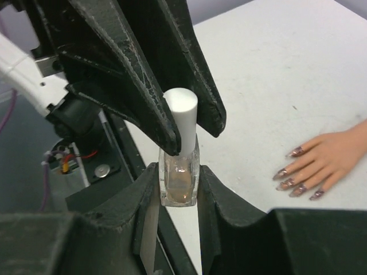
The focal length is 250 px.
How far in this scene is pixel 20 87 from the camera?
0.396 m

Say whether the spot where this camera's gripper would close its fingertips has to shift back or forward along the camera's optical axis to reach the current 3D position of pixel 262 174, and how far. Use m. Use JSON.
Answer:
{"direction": "forward", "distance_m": 0.326}

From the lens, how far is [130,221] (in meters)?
0.063

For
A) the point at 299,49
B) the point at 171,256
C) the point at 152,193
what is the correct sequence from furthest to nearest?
1. the point at 299,49
2. the point at 171,256
3. the point at 152,193

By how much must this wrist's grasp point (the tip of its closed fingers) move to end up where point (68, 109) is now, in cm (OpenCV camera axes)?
(-19.4, -6.6, 27.5)

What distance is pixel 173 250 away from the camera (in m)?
0.426

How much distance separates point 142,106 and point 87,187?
447 millimetres

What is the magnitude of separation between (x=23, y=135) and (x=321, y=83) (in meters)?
0.711

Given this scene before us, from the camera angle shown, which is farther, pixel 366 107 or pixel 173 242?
pixel 366 107

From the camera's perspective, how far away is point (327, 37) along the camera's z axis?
649 mm

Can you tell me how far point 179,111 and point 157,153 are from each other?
433 millimetres

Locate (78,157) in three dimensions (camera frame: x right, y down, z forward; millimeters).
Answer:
(-222, 42, 527)

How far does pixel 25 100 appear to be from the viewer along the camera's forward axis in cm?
64.7

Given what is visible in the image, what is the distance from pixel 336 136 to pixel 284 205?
0.163 metres

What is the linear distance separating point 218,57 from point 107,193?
1.429 feet

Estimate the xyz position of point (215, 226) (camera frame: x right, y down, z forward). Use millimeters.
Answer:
(9, 25, 69)

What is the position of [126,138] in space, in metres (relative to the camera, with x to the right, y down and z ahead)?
(-0.128, 0.002, 0.560)

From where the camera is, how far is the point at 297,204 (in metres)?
0.439

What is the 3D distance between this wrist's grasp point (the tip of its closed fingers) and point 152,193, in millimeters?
48

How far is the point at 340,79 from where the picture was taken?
0.573 m

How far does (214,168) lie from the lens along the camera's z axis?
0.493 m

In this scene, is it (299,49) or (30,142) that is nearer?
(30,142)

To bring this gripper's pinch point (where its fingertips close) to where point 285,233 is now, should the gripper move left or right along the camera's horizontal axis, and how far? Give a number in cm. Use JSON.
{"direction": "right", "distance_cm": 1.6}

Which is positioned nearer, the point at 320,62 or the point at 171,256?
the point at 171,256

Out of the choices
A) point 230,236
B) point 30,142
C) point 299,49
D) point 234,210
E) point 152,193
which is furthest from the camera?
point 299,49

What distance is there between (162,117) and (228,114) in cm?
47.9

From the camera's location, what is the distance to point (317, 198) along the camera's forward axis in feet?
1.442
